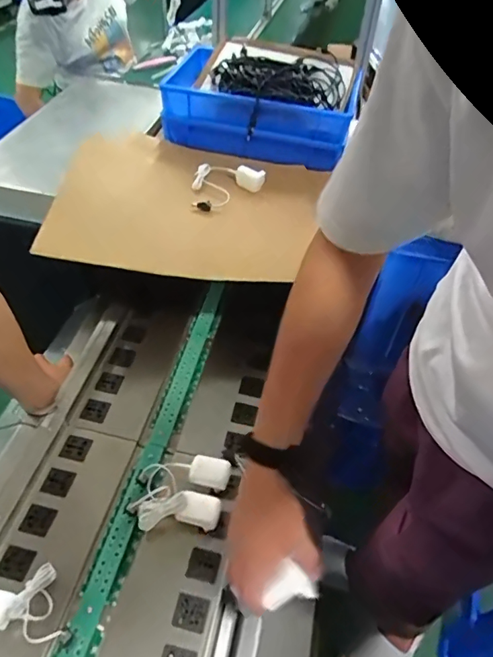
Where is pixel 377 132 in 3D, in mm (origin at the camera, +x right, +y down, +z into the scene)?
(103, -154, 376)

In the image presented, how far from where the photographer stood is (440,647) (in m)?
1.159

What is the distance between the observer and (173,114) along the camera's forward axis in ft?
3.572

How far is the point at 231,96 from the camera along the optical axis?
1.049 meters

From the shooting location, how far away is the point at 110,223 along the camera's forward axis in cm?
100.1

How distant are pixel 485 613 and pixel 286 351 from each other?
3.167 ft

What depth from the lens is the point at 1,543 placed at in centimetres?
65.8

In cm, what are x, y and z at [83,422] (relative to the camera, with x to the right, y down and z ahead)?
(-27.2, 15.8, 79.6)

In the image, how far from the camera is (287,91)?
1.024 m

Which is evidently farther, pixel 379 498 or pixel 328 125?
pixel 379 498

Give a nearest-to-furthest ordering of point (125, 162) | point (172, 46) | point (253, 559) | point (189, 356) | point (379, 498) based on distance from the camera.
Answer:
point (253, 559) → point (189, 356) → point (125, 162) → point (379, 498) → point (172, 46)

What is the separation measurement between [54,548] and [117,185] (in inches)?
27.52

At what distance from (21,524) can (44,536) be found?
0.038 m

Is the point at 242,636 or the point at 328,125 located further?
the point at 328,125

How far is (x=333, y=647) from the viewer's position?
112.2cm

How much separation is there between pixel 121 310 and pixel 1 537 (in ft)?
1.472

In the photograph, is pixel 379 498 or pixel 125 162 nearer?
pixel 125 162

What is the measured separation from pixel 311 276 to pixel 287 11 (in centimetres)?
254.0

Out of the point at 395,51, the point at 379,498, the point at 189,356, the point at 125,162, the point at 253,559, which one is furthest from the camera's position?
the point at 379,498

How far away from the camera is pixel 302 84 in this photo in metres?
1.059

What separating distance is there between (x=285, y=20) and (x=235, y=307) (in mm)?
2137

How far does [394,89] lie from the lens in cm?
34.9

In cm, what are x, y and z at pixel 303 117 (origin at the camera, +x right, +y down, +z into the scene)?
(12.4, -45.7, 103.0)
